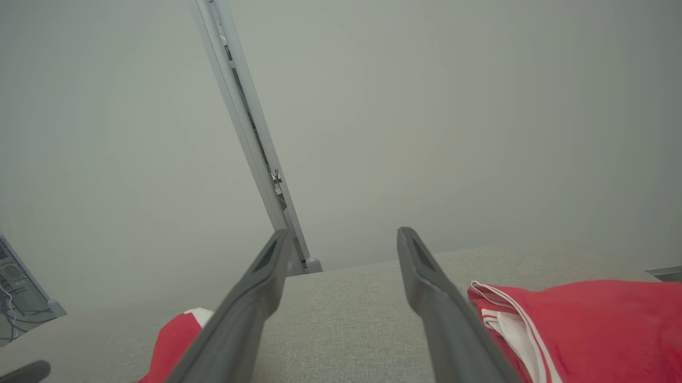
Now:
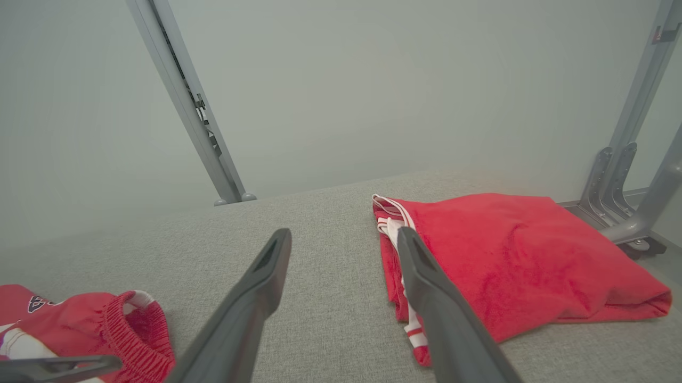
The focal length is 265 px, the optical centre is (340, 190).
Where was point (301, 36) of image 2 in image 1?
[369, 115]
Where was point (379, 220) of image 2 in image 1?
[484, 312]
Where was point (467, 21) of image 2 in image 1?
[536, 87]
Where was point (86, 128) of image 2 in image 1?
[178, 202]
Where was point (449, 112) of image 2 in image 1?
[525, 175]
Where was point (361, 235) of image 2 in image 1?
hidden
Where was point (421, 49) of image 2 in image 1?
[489, 117]
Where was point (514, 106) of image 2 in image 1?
[600, 166]
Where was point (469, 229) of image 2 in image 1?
[603, 331]
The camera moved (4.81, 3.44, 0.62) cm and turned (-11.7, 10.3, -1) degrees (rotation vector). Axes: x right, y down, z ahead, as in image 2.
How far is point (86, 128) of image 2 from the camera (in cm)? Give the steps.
Match in image 1: (178, 202)
Lens distortion: too large to triangulate
Depth ≈ 61.1 cm
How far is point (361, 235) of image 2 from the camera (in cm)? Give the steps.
Match in image 1: hidden, so can't triangulate
Depth ≈ 29.3 cm
